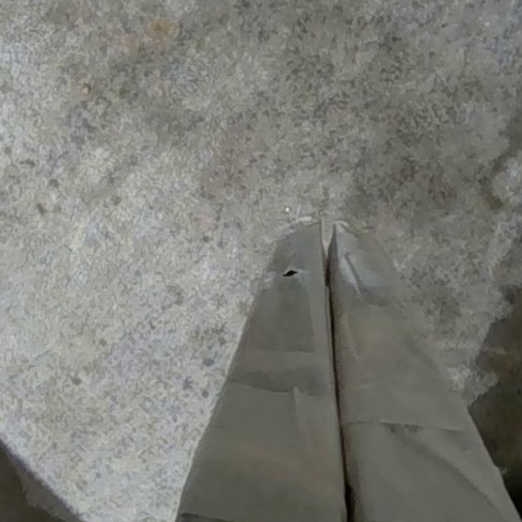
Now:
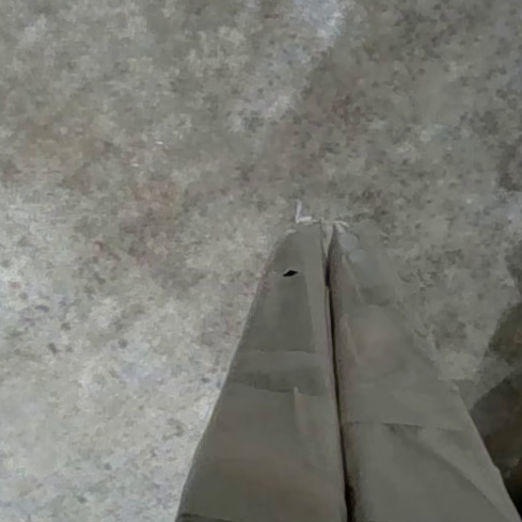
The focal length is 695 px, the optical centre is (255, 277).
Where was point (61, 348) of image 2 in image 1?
[49, 208]
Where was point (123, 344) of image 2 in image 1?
[116, 200]
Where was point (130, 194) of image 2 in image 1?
[120, 28]
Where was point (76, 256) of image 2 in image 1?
[63, 102]
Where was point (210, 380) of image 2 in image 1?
[212, 239]
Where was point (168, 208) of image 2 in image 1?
[161, 42]
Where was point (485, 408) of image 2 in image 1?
[507, 262]
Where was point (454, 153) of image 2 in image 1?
out of view
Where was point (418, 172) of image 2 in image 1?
out of view
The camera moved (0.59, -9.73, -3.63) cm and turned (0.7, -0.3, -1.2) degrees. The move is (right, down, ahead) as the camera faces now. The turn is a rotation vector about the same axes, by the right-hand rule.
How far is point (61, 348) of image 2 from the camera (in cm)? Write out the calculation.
Same point in image 1: (49, 208)
Lens distortion: small
Without the rotation = (49, 208) rotated by (-0.7, 0.3, 1.2) degrees = (55, 212)
Shift in y = 212 − 348 = -136 px
Pixels from centre = 212 − 277 = -65 px
Depth = (focal length × move down − pixels from centre × move ahead) / shift = (695 × (-9.73) − (-65) × (-3.63)) / (-136) = (-6762.35 − 235.95) / (-136) = -6998.3 / (-136) = 51.5 cm
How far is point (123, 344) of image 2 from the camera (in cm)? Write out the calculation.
Same point in image 1: (116, 200)
Lens distortion: small
Without the rotation = (116, 200) rotated by (-0.7, 0.3, 1.2) degrees = (122, 206)
Shift in y = 206 − 344 = -138 px
Pixels from centre = 206 − 277 = -71 px
Depth = (focal length × move down − pixels from centre × move ahead) / shift = (695 × (-9.73) − (-71) × (-3.63)) / (-138) = (-6762.35 − 257.73) / (-138) = -7020.08 / (-138) = 50.9 cm
